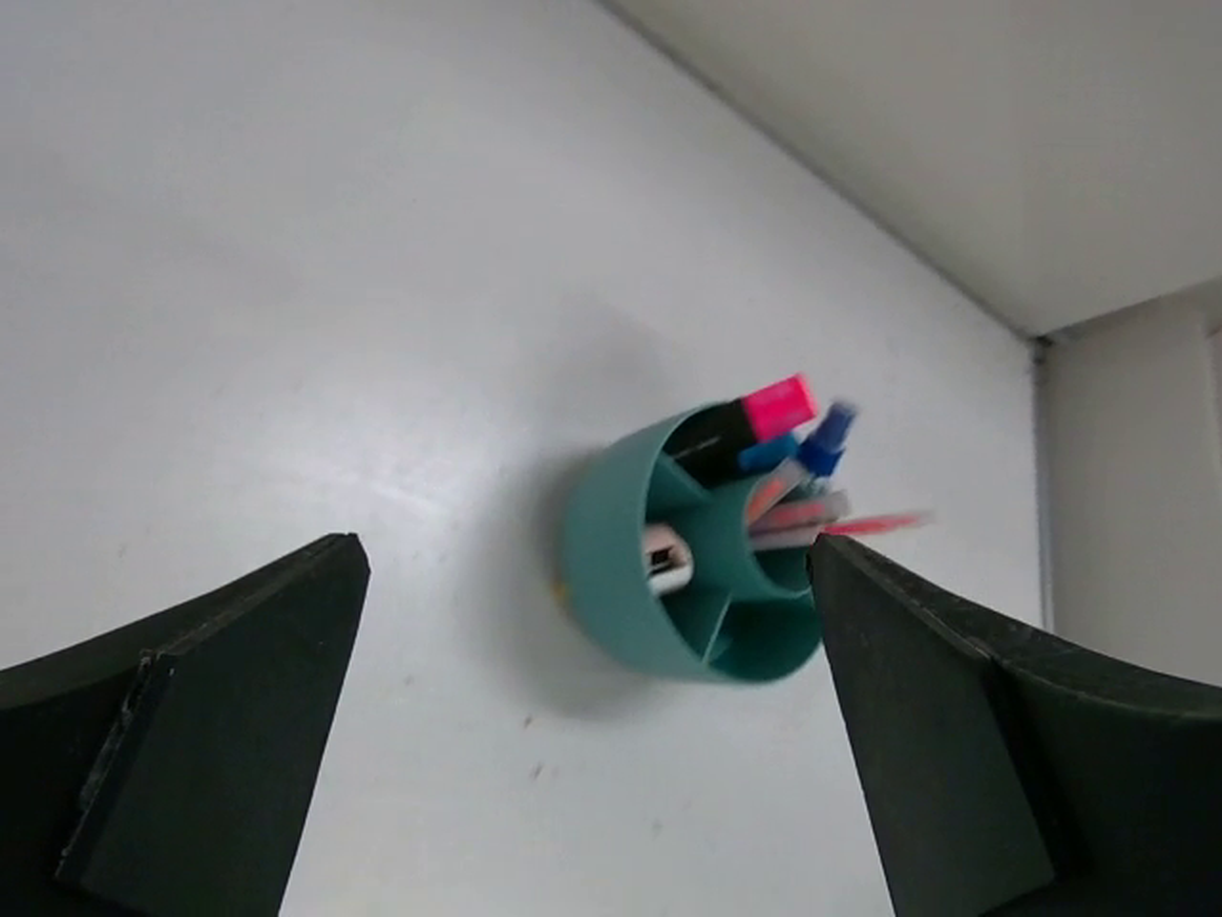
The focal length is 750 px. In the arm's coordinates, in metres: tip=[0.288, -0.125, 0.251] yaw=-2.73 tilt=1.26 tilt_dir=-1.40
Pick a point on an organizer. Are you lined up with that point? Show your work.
Organizer: pixel (745, 621)
Spot straight below the gripper: (287, 632)
Error right in the image ~ 0.244 m
Error up in the image ~ 0.012 m
Image right, in the arm's axes = (cos(yaw), sin(yaw)) = (cos(-2.73), sin(-2.73)) = (-0.916, -0.400)
Image up, in the arm's axes = (-sin(yaw), cos(yaw)) = (0.400, -0.916)
Move = error right * image right + error up * image up = 0.244 * (-0.916, -0.400) + 0.012 * (0.400, -0.916) = (-0.219, -0.109) m
Goal = tip + move = (0.288, -0.125) + (-0.219, -0.109) = (0.069, -0.234) m
Length of the move = sqrt((-0.219)**2 + (-0.109)**2) = 0.245 m
Lined up (within 0.02 m)? 0.245 >= 0.02, so no
